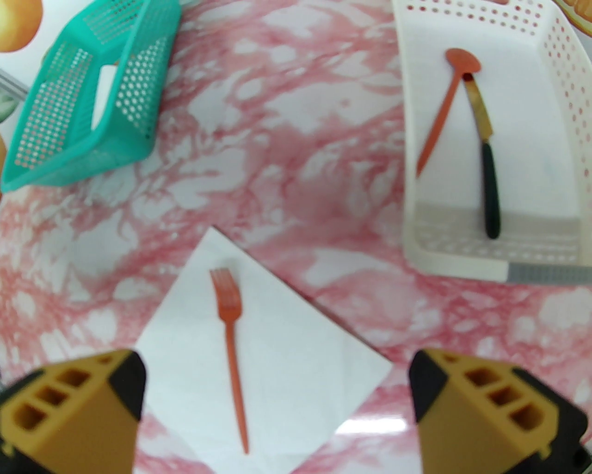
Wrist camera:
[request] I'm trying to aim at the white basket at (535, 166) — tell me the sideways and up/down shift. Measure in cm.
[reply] Before approaching the white basket at (535, 166), the arm must first move 23.3 cm right and 3.9 cm up.
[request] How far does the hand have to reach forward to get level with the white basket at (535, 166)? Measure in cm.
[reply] The forward distance from the fingertips along the tool axis to the white basket at (535, 166) is 14.2 cm.
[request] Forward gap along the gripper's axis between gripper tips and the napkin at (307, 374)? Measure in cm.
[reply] Ignoring sideways offset, the napkin at (307, 374) is ahead of the fingertips along the approach axis by 8.6 cm.
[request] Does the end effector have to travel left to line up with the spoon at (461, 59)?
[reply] no
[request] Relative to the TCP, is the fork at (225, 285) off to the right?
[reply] no
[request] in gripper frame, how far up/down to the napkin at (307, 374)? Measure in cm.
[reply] The up/down move of the end effector in its own frame that lines it up with the napkin at (307, 374) is 12.5 cm down.
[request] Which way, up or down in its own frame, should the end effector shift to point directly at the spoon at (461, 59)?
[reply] For pointing at the spoon at (461, 59), the required vertical shift in the gripper's own frame is up.
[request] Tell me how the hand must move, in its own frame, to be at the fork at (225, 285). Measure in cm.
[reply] The TCP reaches the fork at (225, 285) after a tool-frame translation of 4.8 cm left, 8.2 cm down and 14.9 cm forward.
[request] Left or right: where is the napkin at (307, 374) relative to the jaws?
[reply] From the hand's current position, the napkin at (307, 374) is to the right.
